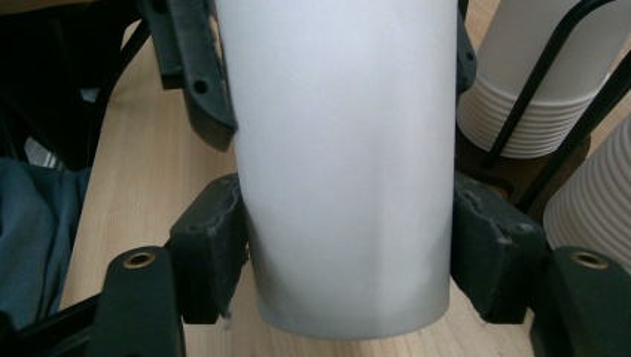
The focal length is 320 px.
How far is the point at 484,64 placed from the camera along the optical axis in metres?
0.196

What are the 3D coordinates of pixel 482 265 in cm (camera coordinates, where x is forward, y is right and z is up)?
(7.4, 3.9, -2.0)

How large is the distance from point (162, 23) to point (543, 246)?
12.1cm

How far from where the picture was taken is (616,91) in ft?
0.408

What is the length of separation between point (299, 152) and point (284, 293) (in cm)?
3.5

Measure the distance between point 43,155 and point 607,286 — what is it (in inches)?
61.51

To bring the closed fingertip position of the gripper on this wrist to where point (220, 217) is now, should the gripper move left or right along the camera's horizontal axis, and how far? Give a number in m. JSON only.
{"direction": "left", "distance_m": 0.030}

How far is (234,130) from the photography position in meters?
0.080

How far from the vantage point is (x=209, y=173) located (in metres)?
0.264

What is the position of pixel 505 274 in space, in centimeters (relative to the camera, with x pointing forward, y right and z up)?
(6.8, 4.1, -2.0)

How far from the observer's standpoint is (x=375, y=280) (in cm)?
7.4

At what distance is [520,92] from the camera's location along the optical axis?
183 mm

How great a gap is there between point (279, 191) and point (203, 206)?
1.9 cm

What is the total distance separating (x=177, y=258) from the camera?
68 mm

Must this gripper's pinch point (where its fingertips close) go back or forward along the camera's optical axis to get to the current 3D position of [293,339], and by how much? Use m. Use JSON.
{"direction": "forward", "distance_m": 0.072}

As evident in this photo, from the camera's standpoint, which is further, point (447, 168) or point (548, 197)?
point (548, 197)

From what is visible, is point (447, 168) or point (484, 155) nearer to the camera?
point (447, 168)

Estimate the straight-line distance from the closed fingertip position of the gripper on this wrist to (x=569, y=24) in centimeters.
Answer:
12.4

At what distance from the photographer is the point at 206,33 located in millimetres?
99

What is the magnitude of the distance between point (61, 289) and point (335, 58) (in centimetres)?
26.3

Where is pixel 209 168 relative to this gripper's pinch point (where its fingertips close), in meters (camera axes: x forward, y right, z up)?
(0.155, -0.096, 0.017)

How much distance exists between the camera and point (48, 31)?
31.5cm

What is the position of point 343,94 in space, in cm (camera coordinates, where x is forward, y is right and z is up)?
(6.6, 0.6, 1.7)

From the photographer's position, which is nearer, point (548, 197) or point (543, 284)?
point (543, 284)

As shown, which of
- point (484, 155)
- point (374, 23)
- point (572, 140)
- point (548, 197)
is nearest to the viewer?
point (374, 23)

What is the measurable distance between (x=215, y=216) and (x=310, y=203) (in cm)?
2.1

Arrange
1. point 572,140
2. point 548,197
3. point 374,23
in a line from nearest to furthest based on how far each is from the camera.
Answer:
point 374,23 < point 572,140 < point 548,197
